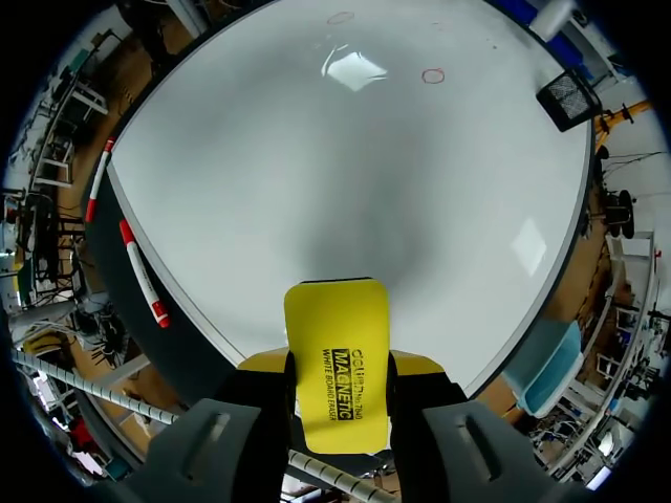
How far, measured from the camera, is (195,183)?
0.563 ft

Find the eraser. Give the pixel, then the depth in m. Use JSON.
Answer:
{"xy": [338, 326], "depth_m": 0.091}

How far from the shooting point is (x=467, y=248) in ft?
0.567

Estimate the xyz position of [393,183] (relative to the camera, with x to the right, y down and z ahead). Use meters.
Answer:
(0.043, -0.060, 0.171)

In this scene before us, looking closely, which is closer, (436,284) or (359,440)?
(359,440)

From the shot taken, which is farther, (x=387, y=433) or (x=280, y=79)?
(x=280, y=79)

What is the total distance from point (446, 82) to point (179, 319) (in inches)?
15.11

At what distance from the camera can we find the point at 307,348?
9.0cm

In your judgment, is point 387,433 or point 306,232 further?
point 306,232

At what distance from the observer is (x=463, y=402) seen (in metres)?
0.053

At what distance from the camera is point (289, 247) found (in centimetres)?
17.3

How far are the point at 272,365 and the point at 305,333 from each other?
2.0 cm

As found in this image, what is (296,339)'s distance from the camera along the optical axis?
91mm

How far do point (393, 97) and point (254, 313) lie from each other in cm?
23.7

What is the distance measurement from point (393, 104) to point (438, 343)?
0.740ft

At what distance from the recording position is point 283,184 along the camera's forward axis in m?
0.172

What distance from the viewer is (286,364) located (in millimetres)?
83

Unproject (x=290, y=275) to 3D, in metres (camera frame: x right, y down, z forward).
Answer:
(-0.040, 0.015, 0.173)
